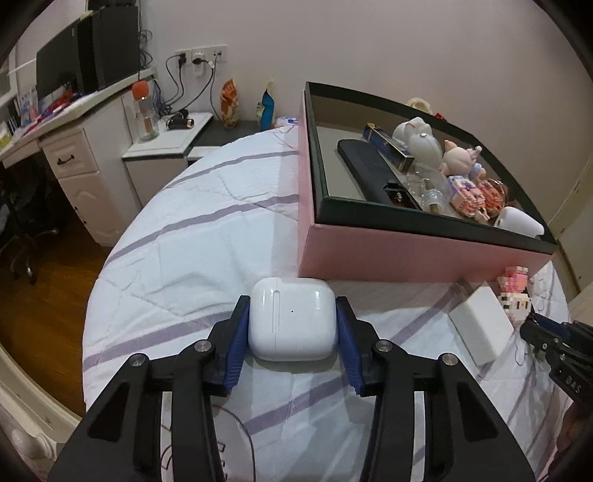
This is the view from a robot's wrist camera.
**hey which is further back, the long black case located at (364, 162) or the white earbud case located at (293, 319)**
the long black case

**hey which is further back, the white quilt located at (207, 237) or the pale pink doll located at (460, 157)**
the pale pink doll

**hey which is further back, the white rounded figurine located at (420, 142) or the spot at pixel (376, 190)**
the white rounded figurine located at (420, 142)

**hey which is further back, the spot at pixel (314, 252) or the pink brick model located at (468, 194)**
the pink brick model located at (468, 194)

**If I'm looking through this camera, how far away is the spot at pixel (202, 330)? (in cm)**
10.4 cm

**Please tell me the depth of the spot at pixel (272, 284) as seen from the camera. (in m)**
0.112 m

